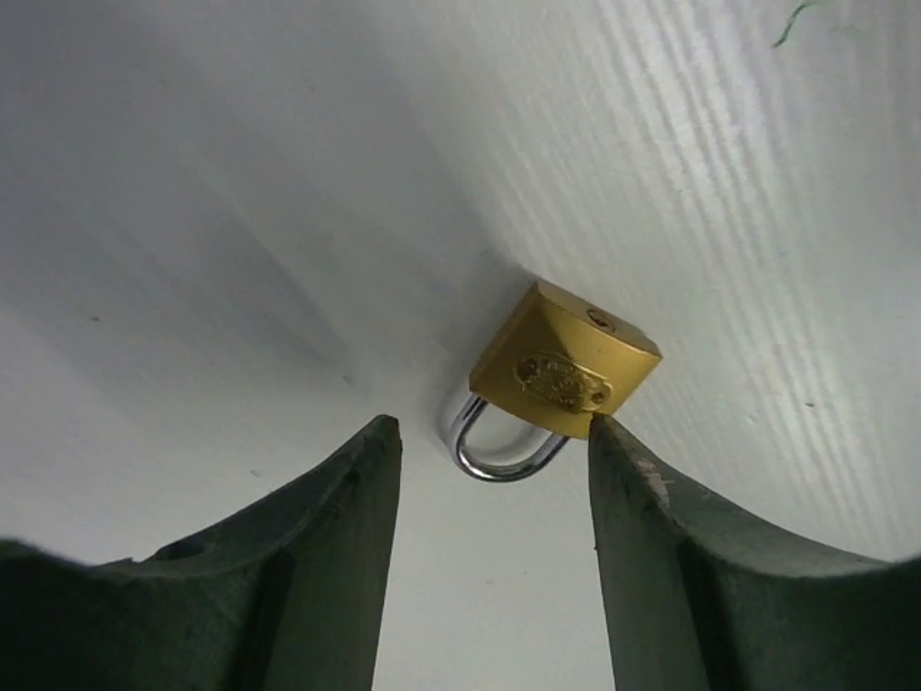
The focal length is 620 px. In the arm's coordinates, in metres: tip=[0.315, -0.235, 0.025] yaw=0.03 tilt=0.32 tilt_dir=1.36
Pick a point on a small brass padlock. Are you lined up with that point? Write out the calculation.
Small brass padlock: at (570, 359)
Going straight down, the gripper lands at: (491, 403)
Gap right in the picture ≈ 0.019 m
Gap up in the picture ≈ 0.012 m
Picture right, in the arm's axes = (cos(yaw), sin(yaw)) = (cos(0.03), sin(0.03)) = (1.000, 0.030)
Picture up, in the arm's axes = (-sin(yaw), cos(yaw)) = (-0.030, 1.000)
Move = gap right × picture right + gap up × picture up = 0.019 × (1.000, 0.030) + 0.012 × (-0.030, 1.000) = (0.019, 0.013) m
Target = tip + move = (0.315, -0.235) + (0.019, 0.013) = (0.334, -0.222) m
Distance to move = √(0.019² + 0.013²) = 0.023 m
Lined up (within 0.02 m)? 0.023 ≥ 0.02, so no
